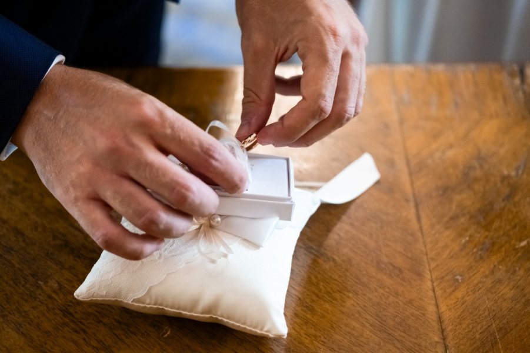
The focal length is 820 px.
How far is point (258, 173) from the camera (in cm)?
60.6
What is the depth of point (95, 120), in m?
0.54
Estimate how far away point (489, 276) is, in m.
0.62
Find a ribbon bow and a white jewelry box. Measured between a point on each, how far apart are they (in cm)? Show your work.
Ribbon bow: at (210, 238), depth ≈ 59.1 cm
White jewelry box: at (262, 190), depth ≈ 59.0 cm
Gap in the image plane ≈ 5.1 cm
Depth gap = 59.1 - 59.0 = 0.1 cm
Distance = √(gap in the image plane² + depth gap²) = √(5.1² + 0.1²) = 5.1 cm
